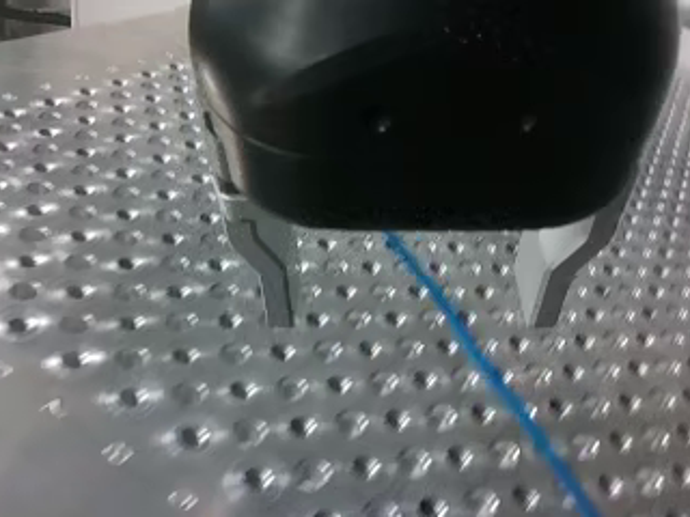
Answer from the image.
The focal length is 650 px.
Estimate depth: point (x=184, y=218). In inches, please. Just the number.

9.5

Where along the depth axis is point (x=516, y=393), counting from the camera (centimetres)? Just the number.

20.6

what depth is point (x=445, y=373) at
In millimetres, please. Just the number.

206

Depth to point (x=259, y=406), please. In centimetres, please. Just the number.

17.9

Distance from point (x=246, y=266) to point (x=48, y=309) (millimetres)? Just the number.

64

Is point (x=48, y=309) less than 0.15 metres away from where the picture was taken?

no

